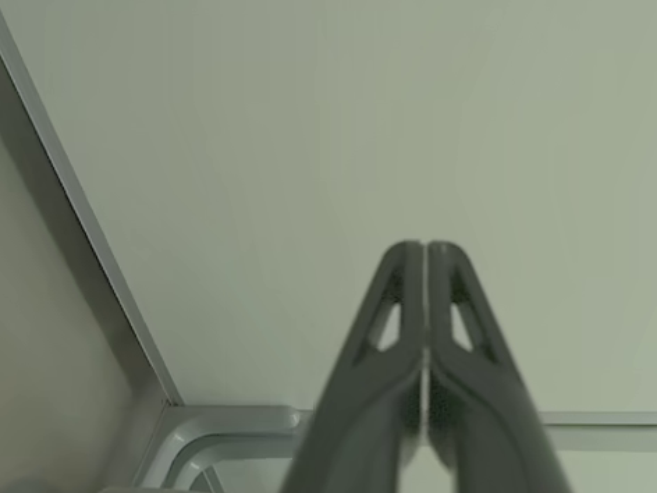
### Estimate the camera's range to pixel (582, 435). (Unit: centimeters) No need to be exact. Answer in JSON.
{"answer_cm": 85}

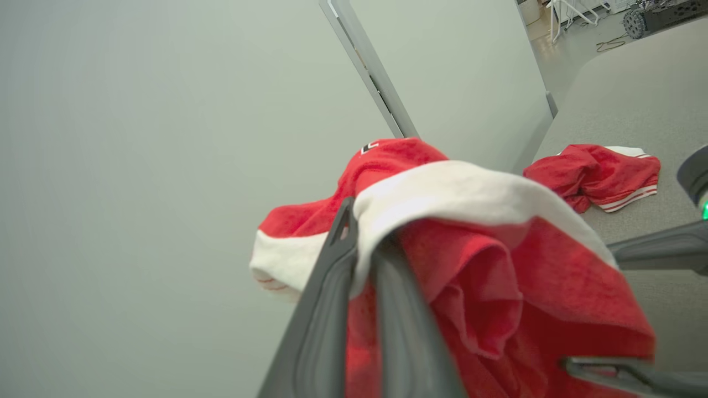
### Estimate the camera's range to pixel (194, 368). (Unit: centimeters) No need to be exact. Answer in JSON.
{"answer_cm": 44}

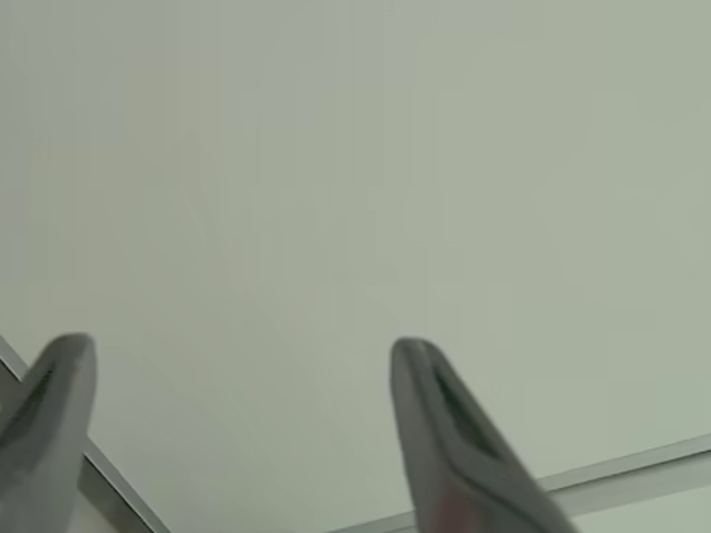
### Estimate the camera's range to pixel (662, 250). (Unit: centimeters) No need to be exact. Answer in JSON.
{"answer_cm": 71}

